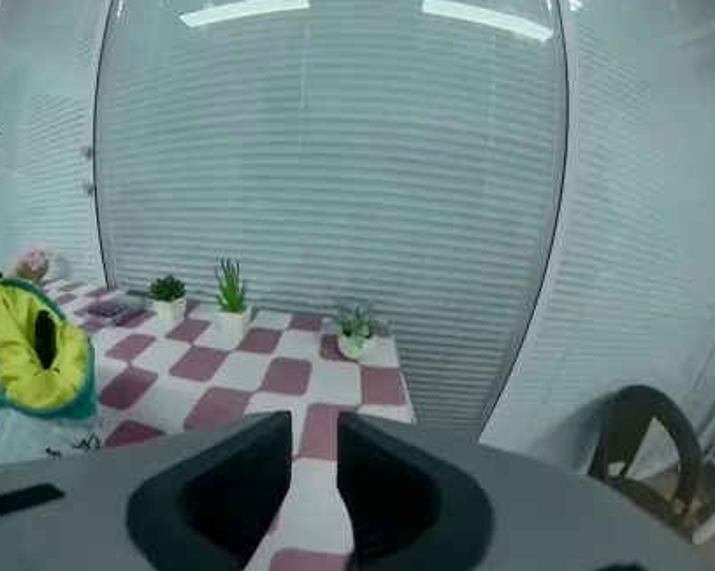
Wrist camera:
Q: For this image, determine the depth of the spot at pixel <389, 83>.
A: About 427 millimeters.
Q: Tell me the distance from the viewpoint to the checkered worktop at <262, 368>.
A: About 366 millimeters.
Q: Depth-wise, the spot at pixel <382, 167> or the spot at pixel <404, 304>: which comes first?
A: The spot at pixel <382, 167>.
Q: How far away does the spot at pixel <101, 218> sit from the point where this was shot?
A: About 490 millimeters.
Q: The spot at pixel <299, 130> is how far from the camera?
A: About 458 millimeters.
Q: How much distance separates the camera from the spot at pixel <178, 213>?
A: About 507 millimeters.
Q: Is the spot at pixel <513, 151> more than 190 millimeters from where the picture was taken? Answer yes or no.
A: Yes.
